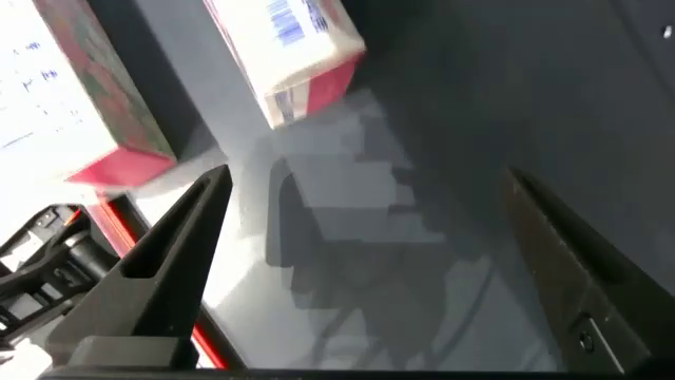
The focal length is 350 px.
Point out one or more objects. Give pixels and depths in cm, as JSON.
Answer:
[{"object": "white box", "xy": [290, 53], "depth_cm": 12.0}]

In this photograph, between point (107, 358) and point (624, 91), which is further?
point (624, 91)

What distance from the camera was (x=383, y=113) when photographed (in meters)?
0.185

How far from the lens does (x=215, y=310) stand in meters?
0.174

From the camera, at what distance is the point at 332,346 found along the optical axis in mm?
174

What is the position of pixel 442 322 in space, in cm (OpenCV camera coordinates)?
(5.7, 6.9, 18.2)

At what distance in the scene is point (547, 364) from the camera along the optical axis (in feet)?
0.618

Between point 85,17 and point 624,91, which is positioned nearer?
point 85,17

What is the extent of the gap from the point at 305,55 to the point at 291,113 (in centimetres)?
4.7

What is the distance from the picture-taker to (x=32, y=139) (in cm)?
10.7

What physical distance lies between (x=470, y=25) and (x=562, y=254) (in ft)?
0.512

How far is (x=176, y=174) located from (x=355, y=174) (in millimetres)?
90

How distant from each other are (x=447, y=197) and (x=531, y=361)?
0.327ft

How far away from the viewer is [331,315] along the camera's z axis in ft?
0.572

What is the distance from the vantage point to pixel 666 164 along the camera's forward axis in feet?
0.676

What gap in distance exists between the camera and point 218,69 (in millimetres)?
181

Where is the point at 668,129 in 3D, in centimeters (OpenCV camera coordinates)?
(20.2, -3.7, 20.7)

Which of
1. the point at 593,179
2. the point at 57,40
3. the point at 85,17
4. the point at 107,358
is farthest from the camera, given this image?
the point at 593,179
